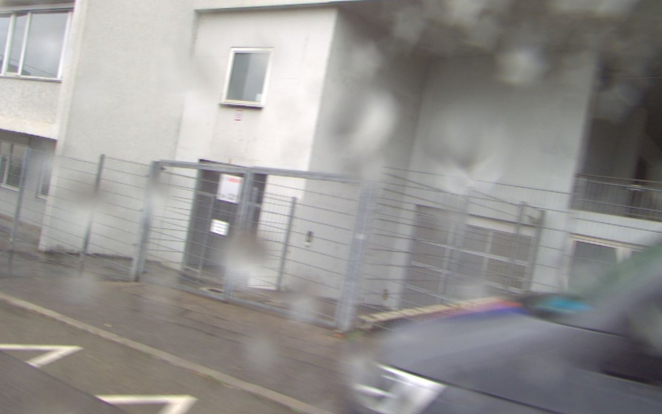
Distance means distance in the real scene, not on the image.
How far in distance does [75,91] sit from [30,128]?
194 cm

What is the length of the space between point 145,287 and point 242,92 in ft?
21.1

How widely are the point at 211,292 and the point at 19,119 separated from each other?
31.0ft

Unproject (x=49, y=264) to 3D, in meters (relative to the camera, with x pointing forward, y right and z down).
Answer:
(9.98, -5.61, 1.10)

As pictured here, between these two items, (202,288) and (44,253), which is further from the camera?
(44,253)

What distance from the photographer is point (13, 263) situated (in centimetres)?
1083

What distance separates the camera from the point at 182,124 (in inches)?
563

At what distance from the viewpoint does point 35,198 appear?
16.6 m

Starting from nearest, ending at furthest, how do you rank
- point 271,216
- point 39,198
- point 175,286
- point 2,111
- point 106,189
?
1. point 175,286
2. point 271,216
3. point 106,189
4. point 2,111
5. point 39,198

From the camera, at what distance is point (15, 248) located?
1102 centimetres

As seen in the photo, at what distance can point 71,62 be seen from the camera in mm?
12395

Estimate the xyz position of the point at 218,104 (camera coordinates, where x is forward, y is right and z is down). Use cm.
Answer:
(1368, -305, -263)

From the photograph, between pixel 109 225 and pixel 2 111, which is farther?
pixel 2 111

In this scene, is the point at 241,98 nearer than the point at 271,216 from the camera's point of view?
No

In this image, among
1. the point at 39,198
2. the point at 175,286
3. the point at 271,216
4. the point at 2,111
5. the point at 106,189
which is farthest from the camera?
the point at 39,198

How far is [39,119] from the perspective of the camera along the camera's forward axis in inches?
537

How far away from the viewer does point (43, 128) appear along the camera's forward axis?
1288 cm

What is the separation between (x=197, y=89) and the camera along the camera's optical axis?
1411cm

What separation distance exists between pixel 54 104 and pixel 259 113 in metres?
5.53

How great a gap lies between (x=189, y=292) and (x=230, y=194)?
1772 millimetres

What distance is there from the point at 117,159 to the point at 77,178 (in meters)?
1.11

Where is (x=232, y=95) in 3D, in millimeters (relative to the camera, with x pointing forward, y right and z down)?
(13429, -2616, -2817)

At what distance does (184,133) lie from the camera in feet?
46.6
